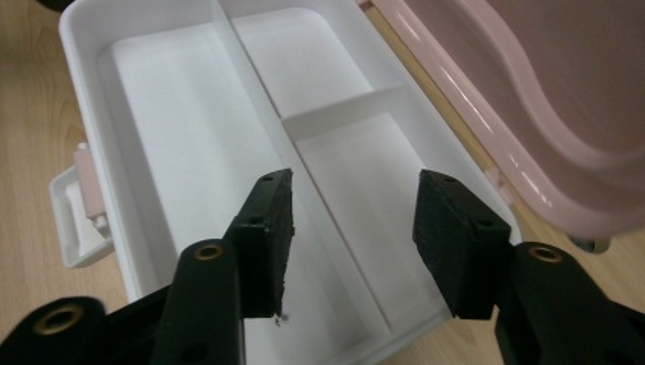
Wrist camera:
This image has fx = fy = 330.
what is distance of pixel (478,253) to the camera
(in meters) Depth: 0.071 meters.
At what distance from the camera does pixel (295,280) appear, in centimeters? It's about 14.9 centimeters away.
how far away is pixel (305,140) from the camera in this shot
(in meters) Roughly 0.178 meters from the viewpoint.
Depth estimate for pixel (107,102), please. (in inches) I'd estimate 6.6 inches.
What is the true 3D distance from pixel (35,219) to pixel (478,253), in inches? Roughly 11.8 inches.
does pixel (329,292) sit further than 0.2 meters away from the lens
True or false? False
